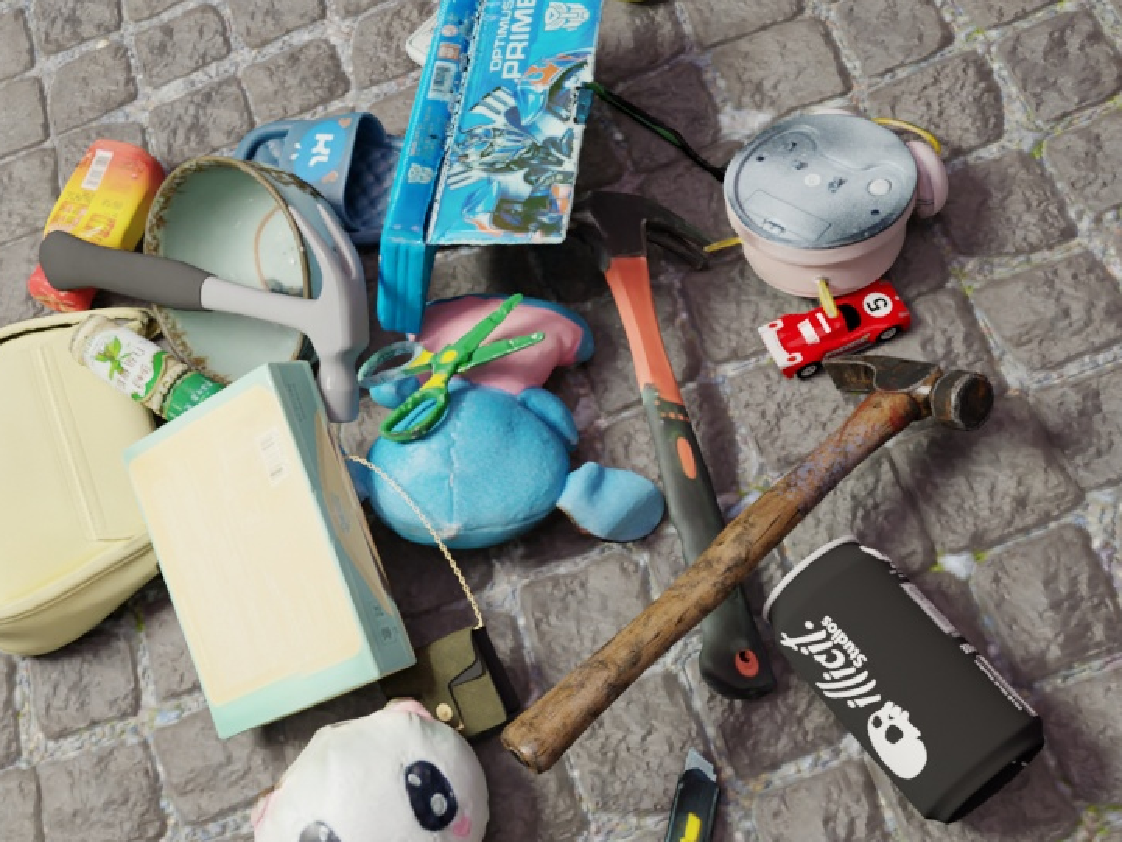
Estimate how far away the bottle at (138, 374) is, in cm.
95.4
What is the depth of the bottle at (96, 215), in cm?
107.5
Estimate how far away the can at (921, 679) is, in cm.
77.4
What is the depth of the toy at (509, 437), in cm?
90.3
